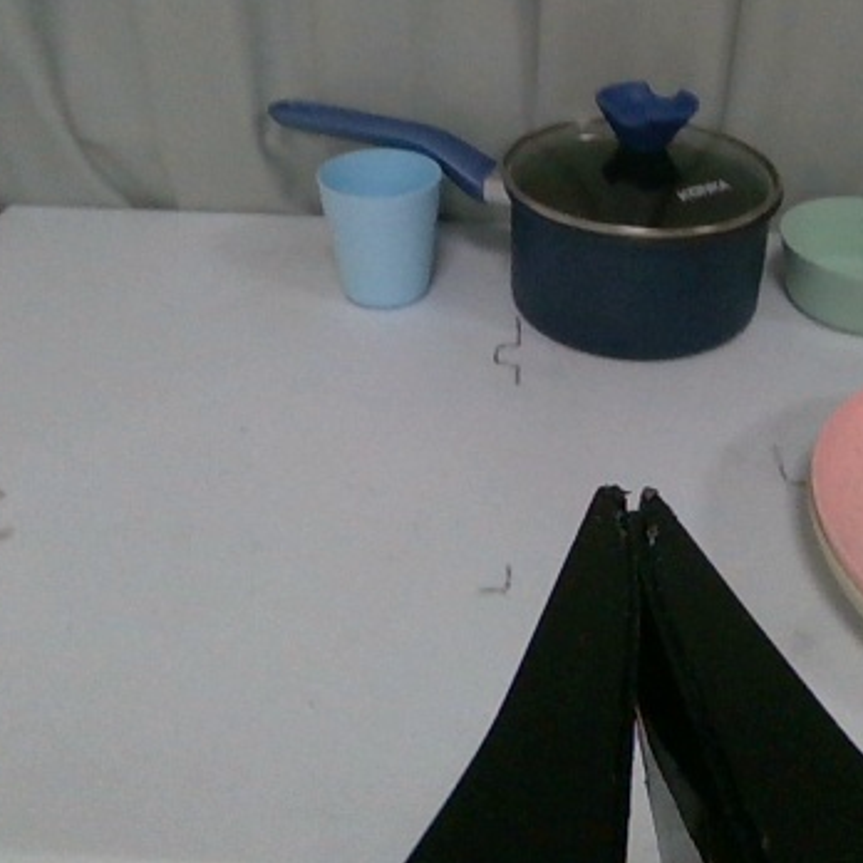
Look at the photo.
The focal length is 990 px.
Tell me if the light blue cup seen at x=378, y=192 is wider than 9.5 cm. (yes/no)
No
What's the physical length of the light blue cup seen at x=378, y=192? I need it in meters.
Roughly 0.102 m
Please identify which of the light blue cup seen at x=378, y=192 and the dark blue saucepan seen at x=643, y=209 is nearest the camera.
The dark blue saucepan
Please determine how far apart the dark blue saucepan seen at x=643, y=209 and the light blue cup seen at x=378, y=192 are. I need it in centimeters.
Roughly 18.5 cm
